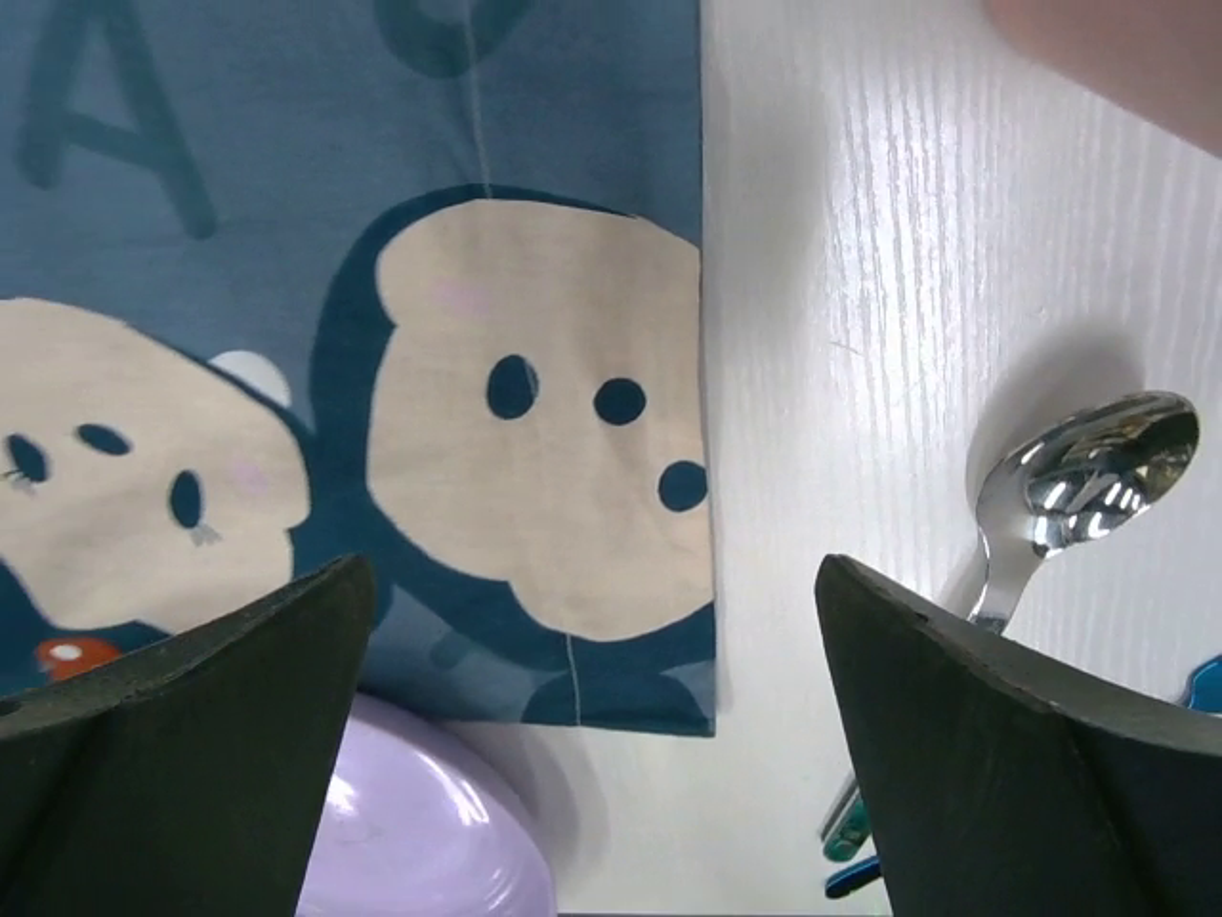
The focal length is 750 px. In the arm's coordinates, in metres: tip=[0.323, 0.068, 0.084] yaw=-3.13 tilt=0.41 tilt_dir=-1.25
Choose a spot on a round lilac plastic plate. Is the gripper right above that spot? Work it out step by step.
Round lilac plastic plate: pixel (422, 830)
Where the gripper would land: (626, 427)
Gap right in the picture: about -0.085 m
Gap up in the picture: about -0.203 m
Picture right, in the arm's axes = (cos(yaw), sin(yaw)) = (cos(-3.13), sin(-3.13)) = (-1.000, -0.012)
Picture up, in the arm's axes = (-sin(yaw), cos(yaw)) = (0.012, -1.000)
Move = gap right * picture right + gap up * picture up = -0.085 * (-1.000, -0.012) + (-0.203) * (0.012, -1.000) = (0.083, 0.204) m
Target = tip + move = (0.323, 0.068) + (0.083, 0.204) = (0.406, 0.272) m
Length of the move = sqrt(0.083^2 + 0.204^2) = 0.220 m
Lined up (within 0.02 m)? 0.220 >= 0.02, so no
